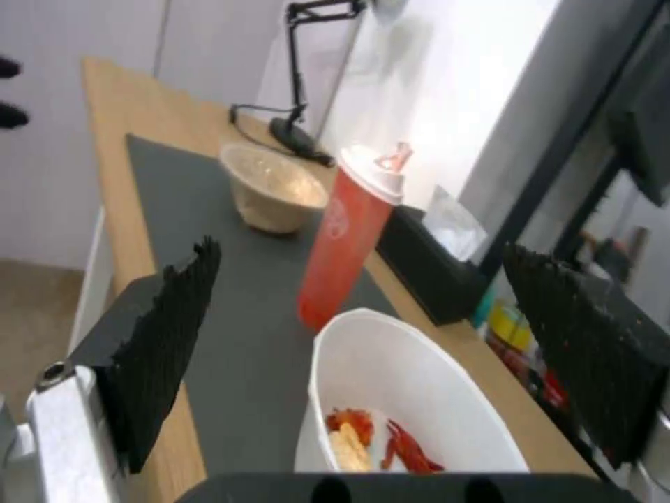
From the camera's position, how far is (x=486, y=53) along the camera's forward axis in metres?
0.784

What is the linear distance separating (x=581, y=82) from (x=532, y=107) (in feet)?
0.573

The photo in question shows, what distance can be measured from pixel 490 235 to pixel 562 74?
0.346 m

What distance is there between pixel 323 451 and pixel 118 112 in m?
0.618

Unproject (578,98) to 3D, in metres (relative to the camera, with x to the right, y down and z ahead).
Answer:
(0.530, -0.248, 0.733)

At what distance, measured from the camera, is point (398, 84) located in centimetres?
96.0

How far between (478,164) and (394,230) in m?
0.249

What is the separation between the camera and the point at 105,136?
0.544 metres

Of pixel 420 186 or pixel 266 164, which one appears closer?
pixel 266 164

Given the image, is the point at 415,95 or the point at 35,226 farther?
the point at 35,226

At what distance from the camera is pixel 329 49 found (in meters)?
1.124

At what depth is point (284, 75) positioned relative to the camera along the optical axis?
129.5 cm

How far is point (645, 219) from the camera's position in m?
2.172

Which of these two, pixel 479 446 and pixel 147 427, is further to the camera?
pixel 479 446

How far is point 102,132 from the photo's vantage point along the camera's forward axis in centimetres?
54.8

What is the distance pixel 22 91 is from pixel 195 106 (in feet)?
1.990

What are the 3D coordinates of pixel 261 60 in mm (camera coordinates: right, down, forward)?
(-298, -567, 1349)

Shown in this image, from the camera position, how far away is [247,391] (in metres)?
0.351

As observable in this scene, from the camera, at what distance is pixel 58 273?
126.5 centimetres

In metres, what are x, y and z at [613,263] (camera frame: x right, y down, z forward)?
(1.660, 0.065, 2.005)

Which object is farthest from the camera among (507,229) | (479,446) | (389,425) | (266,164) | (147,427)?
(507,229)

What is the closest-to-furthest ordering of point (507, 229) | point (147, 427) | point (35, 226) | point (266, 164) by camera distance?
1. point (147, 427)
2. point (266, 164)
3. point (507, 229)
4. point (35, 226)

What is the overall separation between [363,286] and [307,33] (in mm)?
856
